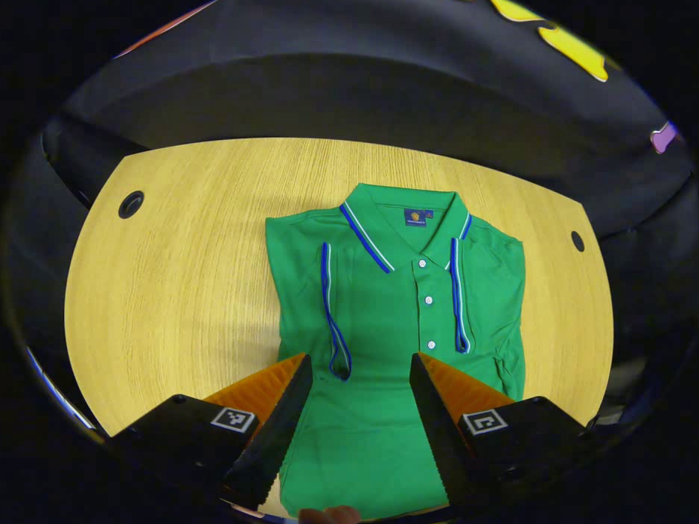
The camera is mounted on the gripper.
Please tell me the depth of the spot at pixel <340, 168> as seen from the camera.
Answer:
12 in
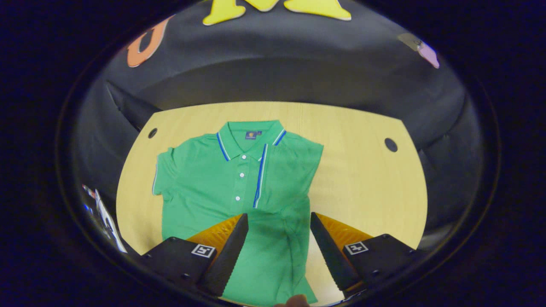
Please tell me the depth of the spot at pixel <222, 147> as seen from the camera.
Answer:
13 in
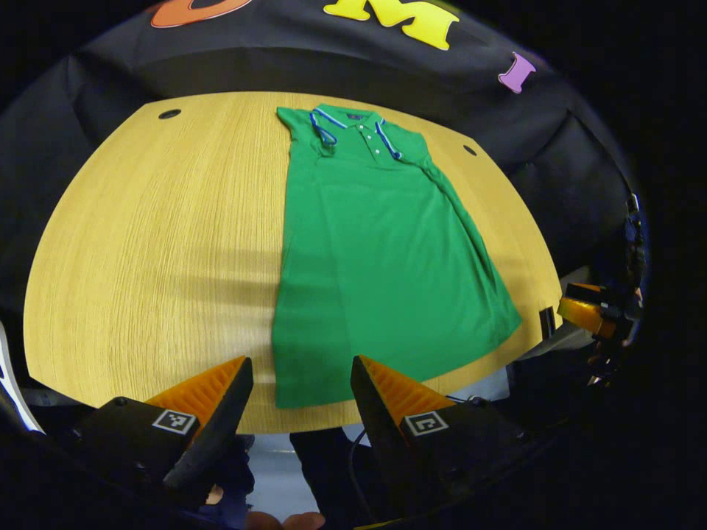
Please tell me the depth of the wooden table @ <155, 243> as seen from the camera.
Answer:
7 in
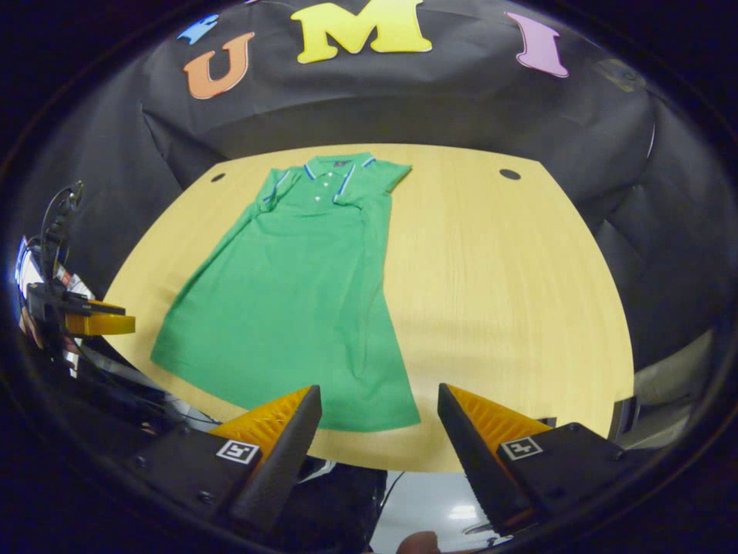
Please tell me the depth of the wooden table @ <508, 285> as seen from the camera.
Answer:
11 in
